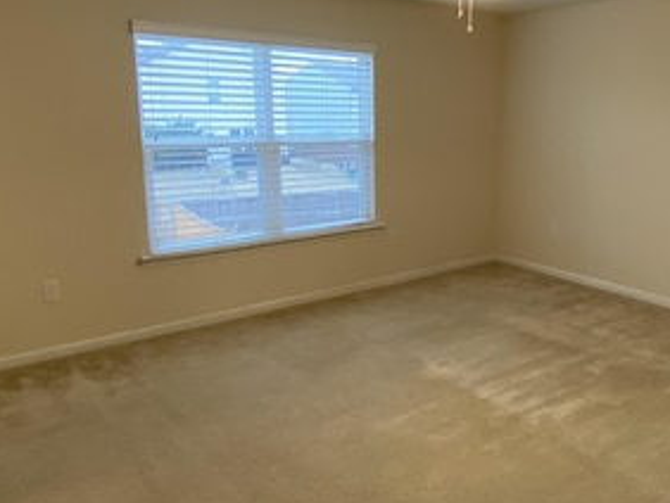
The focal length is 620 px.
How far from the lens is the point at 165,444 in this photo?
2971mm

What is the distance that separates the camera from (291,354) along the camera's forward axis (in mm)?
3879

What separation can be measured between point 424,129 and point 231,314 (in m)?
2.15

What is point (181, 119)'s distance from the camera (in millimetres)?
4177

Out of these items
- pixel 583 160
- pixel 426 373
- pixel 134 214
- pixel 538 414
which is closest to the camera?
pixel 538 414

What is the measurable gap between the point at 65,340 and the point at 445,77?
3396 mm

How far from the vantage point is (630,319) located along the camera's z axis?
4.15 m

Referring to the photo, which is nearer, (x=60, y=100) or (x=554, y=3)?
(x=60, y=100)

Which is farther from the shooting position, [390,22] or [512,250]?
[512,250]

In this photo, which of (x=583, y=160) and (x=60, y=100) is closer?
(x=60, y=100)

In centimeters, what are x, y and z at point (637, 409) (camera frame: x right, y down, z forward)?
(153, 79, 292)

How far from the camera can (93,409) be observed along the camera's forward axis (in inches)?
132

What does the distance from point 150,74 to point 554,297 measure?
325cm

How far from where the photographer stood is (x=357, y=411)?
313cm

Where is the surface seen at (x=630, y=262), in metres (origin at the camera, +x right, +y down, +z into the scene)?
(2.37, 0.08, 4.60)

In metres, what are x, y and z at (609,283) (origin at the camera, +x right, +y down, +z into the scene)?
(2.28, 0.26, 4.79)

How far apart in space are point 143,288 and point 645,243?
3593 millimetres

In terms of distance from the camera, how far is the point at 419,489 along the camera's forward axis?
2.47m

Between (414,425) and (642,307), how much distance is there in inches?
96.4

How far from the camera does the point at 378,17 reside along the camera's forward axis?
15.5 ft

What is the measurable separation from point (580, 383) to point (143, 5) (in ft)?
11.0

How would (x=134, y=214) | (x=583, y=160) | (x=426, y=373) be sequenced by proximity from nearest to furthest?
(x=426, y=373) < (x=134, y=214) < (x=583, y=160)

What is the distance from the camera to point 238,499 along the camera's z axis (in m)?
2.53
